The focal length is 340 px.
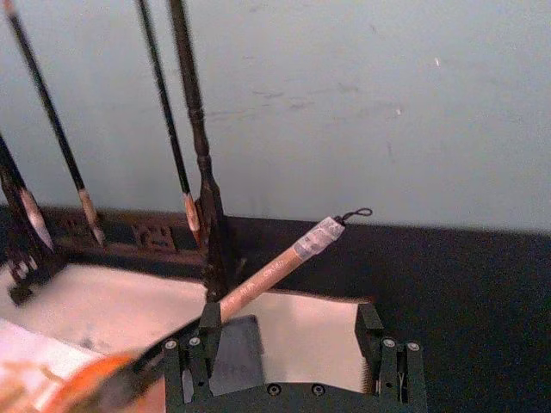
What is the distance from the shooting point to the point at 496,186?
0.410 m

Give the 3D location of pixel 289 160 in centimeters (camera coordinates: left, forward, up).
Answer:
(-2.2, 47.0, 6.4)

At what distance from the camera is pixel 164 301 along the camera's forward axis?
1.258ft

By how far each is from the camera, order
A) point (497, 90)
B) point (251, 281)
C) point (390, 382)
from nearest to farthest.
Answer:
1. point (390, 382)
2. point (251, 281)
3. point (497, 90)

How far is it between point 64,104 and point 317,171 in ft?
1.344

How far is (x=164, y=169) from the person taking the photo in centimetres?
53.9

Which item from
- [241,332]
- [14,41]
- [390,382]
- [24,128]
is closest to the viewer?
[390,382]

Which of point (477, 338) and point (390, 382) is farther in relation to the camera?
point (477, 338)

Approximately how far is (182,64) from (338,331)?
0.270 metres

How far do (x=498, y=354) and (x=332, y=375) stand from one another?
14.4 centimetres

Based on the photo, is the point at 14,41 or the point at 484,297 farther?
the point at 14,41

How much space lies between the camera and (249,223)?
0.515 metres

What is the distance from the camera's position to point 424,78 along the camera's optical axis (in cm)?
37.3

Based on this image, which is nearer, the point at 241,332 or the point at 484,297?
the point at 241,332

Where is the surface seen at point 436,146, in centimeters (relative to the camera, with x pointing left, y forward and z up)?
(-19.5, 40.6, 7.2)

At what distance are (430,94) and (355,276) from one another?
223 mm

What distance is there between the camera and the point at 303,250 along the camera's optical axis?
0.218 m

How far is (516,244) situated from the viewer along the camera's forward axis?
0.398 m

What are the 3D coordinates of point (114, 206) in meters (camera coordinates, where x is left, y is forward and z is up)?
(0.288, 0.613, 0.000)

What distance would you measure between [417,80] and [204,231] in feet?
0.935

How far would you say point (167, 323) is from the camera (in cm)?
35.5

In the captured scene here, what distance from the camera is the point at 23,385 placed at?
30.3 cm

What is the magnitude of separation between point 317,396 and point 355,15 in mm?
378
